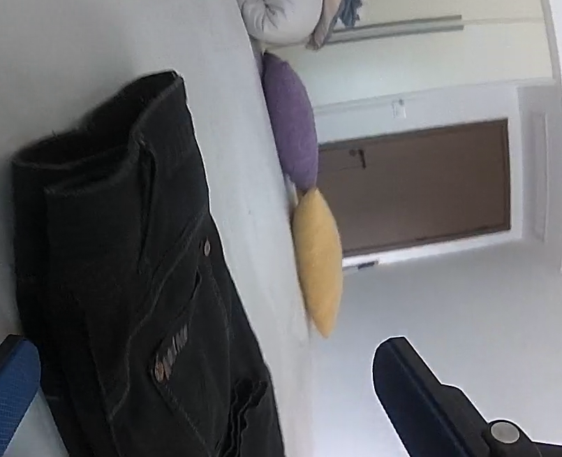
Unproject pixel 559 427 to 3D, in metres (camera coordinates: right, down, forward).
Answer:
(1.679, 1.128, 1.960)

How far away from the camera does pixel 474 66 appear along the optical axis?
9.482 feet

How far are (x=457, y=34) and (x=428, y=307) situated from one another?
2.05m

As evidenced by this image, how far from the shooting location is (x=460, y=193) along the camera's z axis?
373.5 centimetres

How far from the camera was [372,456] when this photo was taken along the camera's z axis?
6.701 feet

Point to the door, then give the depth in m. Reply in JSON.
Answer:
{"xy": [422, 189], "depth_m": 3.698}

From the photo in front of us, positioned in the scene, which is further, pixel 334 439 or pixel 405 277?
pixel 405 277

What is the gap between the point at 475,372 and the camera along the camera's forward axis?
8.266 feet

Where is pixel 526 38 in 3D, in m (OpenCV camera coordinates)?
(1.990, -1.447, 2.783)

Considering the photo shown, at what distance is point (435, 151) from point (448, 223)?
682 mm

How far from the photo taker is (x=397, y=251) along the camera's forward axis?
389.4 cm

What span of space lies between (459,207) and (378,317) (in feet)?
4.60

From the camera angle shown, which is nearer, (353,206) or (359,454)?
(359,454)

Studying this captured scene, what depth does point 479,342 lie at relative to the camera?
2762 millimetres

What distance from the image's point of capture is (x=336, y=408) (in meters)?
2.40

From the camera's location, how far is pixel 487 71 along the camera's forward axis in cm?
290.1

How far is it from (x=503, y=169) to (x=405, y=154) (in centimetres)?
103.5

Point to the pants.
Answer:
(150, 300)
